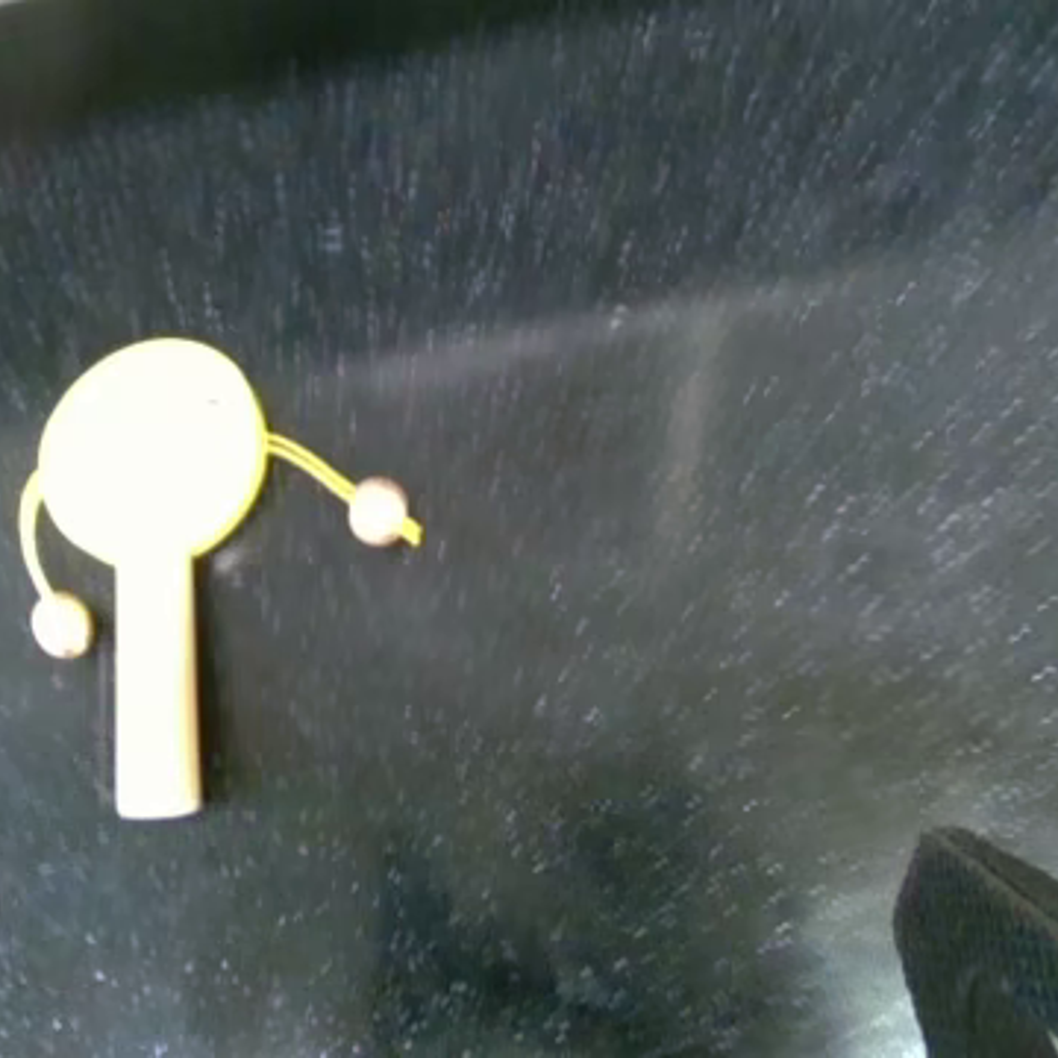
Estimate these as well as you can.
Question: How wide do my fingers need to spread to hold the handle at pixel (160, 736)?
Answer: 1.5 cm

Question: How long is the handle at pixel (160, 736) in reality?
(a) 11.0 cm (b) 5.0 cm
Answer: (b) 5.0 cm

